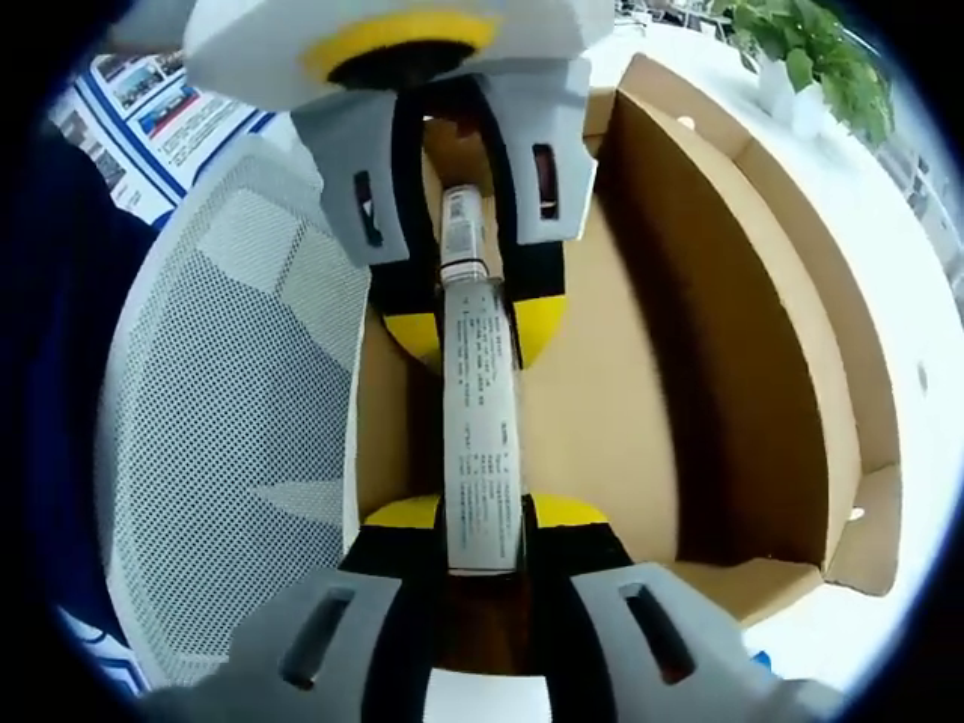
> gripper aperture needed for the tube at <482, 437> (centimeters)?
2.8 cm
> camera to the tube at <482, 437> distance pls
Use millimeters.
113 mm
